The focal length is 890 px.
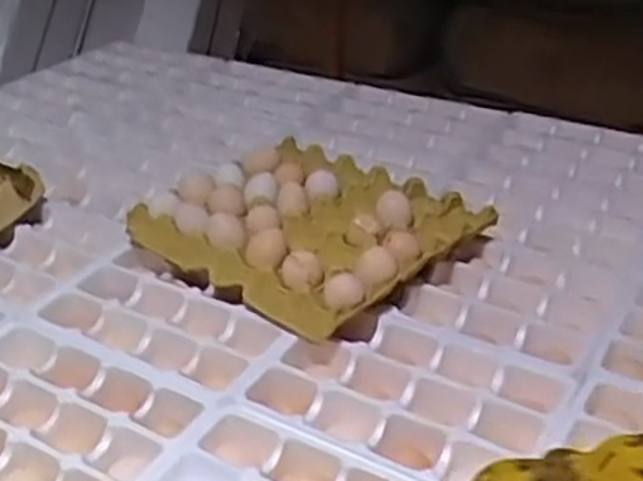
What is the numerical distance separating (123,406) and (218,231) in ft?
0.779

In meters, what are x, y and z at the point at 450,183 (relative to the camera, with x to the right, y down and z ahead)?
(0.171, -0.076, 1.233)

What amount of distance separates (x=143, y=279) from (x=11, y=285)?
145 mm

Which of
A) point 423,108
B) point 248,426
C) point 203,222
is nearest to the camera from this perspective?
point 248,426

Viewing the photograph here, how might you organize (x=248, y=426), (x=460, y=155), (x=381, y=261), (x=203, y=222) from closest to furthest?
(x=248, y=426)
(x=381, y=261)
(x=203, y=222)
(x=460, y=155)

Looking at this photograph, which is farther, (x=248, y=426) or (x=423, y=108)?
(x=423, y=108)

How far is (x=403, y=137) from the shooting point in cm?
139.4

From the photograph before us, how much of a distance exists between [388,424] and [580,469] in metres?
0.471

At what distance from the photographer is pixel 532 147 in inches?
53.50

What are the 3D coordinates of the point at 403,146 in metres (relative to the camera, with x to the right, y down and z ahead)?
(0.121, -0.142, 1.370)

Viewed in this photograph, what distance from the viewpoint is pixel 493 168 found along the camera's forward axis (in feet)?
4.208

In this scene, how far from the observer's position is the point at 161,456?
2.325ft

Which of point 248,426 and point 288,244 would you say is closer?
point 248,426

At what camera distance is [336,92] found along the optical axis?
1.561 m

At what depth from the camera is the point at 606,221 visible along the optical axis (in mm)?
1123

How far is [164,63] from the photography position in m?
1.687

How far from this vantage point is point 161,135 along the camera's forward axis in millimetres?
1404

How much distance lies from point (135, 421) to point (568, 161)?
786 millimetres

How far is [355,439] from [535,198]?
534 mm

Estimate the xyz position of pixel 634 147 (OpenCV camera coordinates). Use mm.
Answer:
(433, -129, 1313)

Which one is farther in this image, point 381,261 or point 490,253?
point 490,253

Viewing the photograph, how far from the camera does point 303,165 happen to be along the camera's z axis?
1.163m

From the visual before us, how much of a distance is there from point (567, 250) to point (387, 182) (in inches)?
8.81
